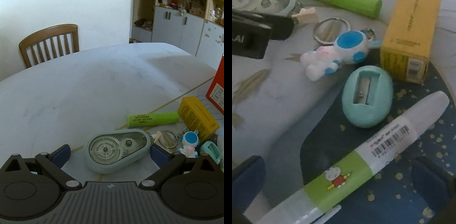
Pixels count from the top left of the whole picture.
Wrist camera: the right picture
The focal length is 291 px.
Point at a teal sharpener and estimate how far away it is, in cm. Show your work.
Location: (368, 96)
Opposite edges: (367, 65), (367, 128)
Size in the image = 128 - 65 = 63 px
Actual size ~ 3.9 cm
Depth = focal length * actual size / size in the image = 291 * 3.9 / 63 = 18.0 cm
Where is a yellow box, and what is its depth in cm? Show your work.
Location: (411, 30)
Opposite edges: (388, 24), (433, 36)
Size in the image = sqrt((433 - 388)**2 + (36 - 24)**2) = 47 px
Actual size ~ 3.0 cm
Depth = focal length * actual size / size in the image = 291 * 3.0 / 47 = 18.6 cm
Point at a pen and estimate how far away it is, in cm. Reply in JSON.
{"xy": [360, 164], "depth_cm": 15.4}
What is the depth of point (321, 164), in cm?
17.5
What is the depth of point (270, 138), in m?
0.188
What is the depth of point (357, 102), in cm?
17.3
